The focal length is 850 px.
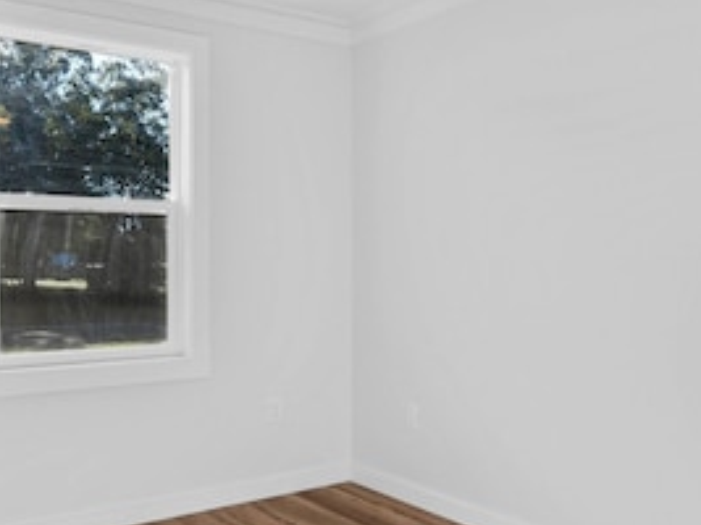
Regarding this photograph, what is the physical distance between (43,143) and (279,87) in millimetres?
1204

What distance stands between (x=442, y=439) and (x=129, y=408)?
1.45 metres

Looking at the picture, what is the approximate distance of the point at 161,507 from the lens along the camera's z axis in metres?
3.95

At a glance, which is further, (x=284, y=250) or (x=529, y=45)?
(x=284, y=250)

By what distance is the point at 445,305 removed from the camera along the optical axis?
3.95 m

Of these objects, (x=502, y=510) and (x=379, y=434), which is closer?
(x=502, y=510)

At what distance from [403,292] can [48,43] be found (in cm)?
197

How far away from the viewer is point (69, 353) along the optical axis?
3.79 meters

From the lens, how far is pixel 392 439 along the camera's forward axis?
428 centimetres

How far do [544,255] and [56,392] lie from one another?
2.14 meters

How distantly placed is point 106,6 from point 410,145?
152 centimetres

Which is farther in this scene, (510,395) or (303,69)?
(303,69)

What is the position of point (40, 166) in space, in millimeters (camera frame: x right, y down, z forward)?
(-1326, -407, 3711)

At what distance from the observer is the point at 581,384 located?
3.29 metres

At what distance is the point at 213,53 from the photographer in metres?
4.13

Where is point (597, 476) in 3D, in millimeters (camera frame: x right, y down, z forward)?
(958, 831, 3230)

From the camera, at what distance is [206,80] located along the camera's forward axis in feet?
13.4

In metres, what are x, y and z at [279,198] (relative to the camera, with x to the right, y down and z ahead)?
(-0.35, -0.32, 4.34)

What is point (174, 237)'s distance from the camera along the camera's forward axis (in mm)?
4063

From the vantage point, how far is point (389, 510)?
13.3ft

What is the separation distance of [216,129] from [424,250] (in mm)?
1159
